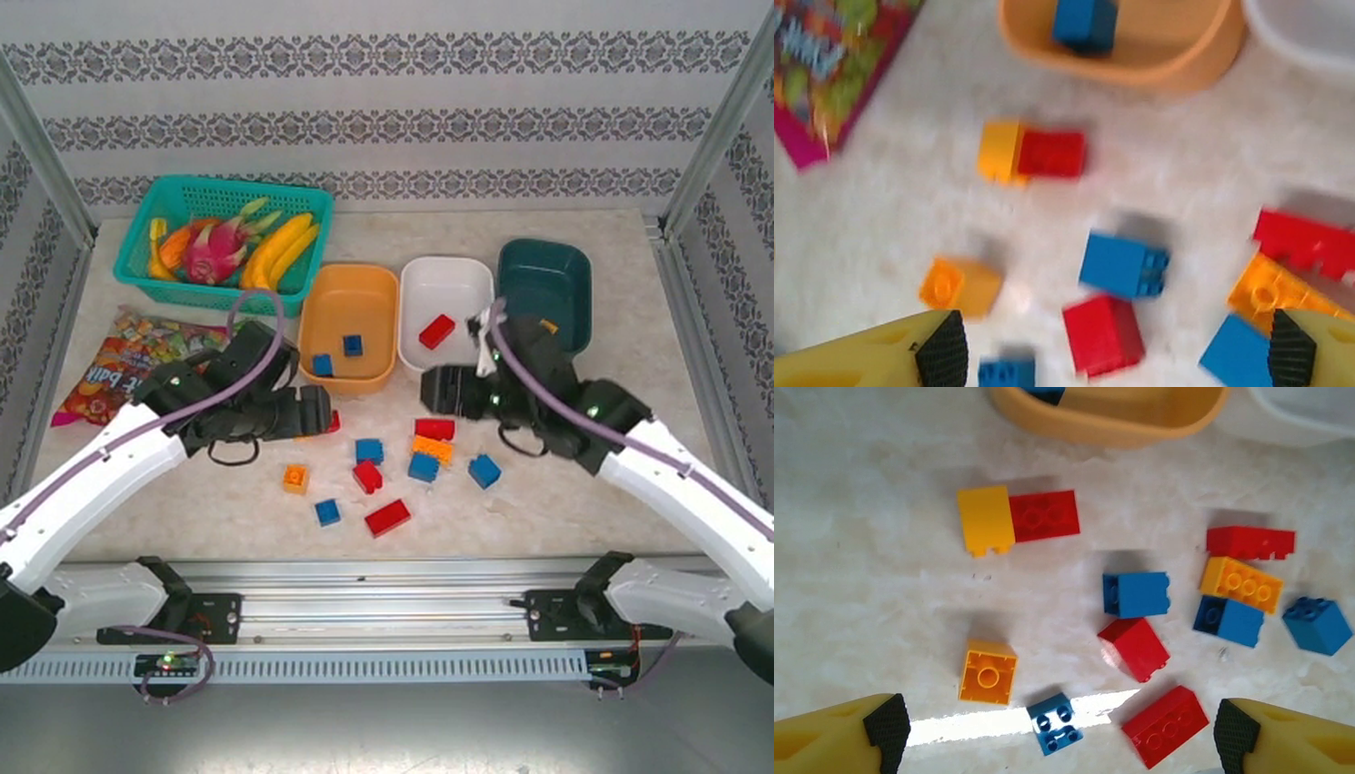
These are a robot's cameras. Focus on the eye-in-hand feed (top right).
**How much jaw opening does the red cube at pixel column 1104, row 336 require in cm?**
Approximately 4.1 cm.

